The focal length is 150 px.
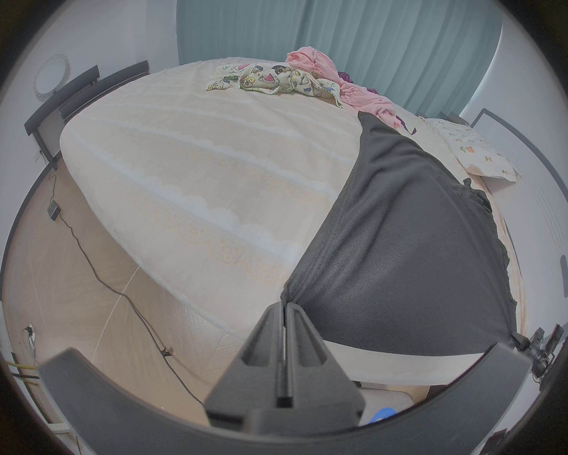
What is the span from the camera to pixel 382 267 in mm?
107

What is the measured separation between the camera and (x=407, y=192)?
0.508ft

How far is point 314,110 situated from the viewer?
0.846ft

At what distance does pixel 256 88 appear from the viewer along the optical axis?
0.281m

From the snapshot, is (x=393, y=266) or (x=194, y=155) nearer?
(x=393, y=266)

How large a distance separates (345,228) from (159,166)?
19.3cm

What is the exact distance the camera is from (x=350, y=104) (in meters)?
0.351

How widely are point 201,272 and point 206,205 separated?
0.174 feet

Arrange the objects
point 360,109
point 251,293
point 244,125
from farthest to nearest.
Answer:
point 360,109 → point 244,125 → point 251,293

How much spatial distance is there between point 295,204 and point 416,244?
4.99 inches

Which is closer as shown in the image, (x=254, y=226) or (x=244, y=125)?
(x=254, y=226)

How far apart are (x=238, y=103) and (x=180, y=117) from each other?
10.7 cm

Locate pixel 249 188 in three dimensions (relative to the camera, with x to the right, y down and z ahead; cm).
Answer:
(-3.0, -3.4, 13.0)

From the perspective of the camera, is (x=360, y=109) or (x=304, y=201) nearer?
(x=304, y=201)

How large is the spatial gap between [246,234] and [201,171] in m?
0.083

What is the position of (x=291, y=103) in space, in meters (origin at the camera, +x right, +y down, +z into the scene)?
(0.017, -0.253, 0.262)

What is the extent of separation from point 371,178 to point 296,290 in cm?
14.1

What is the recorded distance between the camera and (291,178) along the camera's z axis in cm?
14.6

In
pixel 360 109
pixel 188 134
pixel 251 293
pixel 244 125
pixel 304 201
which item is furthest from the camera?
pixel 360 109

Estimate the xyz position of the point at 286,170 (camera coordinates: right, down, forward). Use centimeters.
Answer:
(0.3, -5.8, 15.1)

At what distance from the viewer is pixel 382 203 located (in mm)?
135

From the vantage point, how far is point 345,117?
0.272 meters

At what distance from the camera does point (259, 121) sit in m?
0.199
